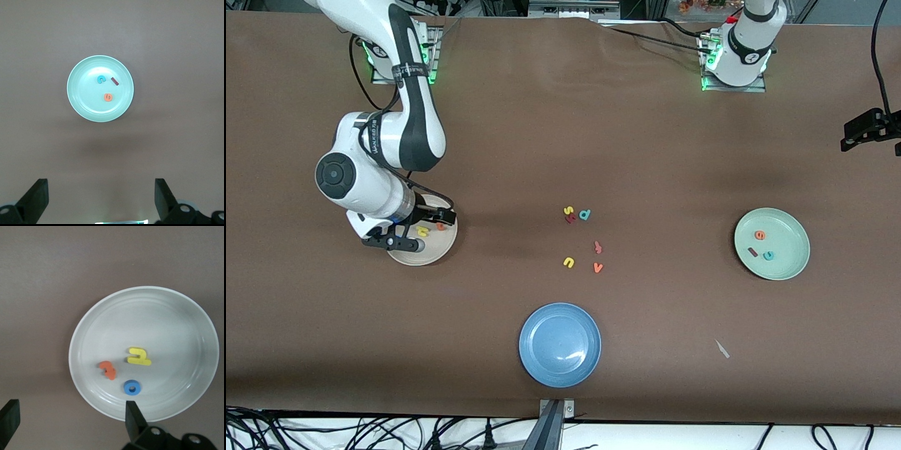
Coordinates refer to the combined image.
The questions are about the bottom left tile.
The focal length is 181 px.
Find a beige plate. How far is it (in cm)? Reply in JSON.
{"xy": [90, 324], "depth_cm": 25.1}
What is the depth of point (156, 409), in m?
0.276
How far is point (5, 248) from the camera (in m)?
0.248
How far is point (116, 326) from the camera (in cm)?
25.5
